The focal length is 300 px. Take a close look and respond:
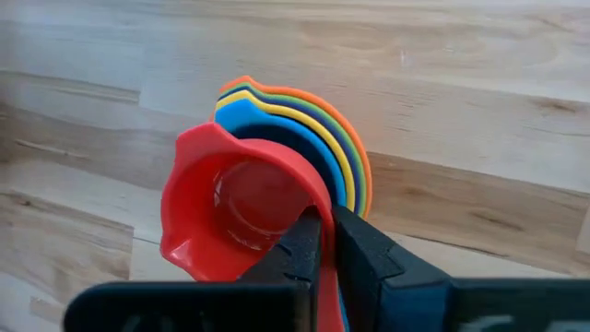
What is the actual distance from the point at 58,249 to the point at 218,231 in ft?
0.68

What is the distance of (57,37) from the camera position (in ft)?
0.74

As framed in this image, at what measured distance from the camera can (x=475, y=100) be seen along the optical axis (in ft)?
0.52

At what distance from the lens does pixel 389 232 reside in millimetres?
176

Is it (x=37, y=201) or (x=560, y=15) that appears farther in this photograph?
(x=37, y=201)

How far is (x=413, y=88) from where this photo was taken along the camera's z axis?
16.7cm

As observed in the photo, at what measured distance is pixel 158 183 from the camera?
0.21m

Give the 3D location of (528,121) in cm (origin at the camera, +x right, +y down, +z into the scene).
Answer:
(11.8, -2.4, 15.4)

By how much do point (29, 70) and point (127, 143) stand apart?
109mm

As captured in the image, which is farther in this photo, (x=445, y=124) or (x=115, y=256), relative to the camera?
(x=115, y=256)

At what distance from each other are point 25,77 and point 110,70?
0.08 m

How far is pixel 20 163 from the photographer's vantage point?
24.7cm

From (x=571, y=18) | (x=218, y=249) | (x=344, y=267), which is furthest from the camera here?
(x=571, y=18)

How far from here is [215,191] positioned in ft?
0.41

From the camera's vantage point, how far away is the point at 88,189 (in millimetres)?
231

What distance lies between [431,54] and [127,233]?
0.788ft

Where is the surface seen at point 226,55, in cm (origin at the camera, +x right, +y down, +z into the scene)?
(-4.8, -7.2, 19.3)

